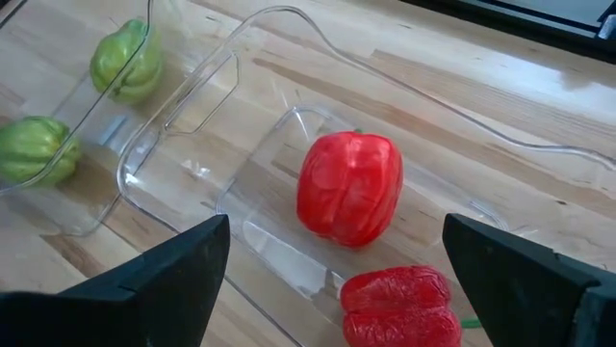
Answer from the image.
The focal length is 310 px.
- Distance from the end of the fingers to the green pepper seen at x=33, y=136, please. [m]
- That's about 0.321 meters.
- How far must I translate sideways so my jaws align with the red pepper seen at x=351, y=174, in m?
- My estimate is 0.014 meters right.
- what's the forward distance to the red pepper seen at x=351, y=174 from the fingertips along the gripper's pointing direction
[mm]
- Around 99 millimeters forward.
